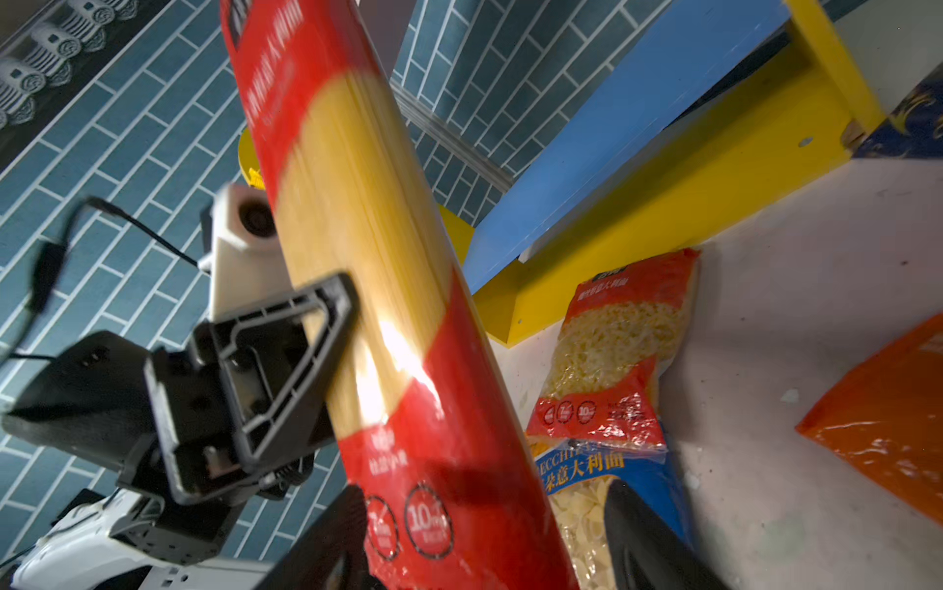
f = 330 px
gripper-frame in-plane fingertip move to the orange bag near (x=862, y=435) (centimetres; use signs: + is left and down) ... (-20.1, 4.5)
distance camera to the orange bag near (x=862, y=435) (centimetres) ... 17.2
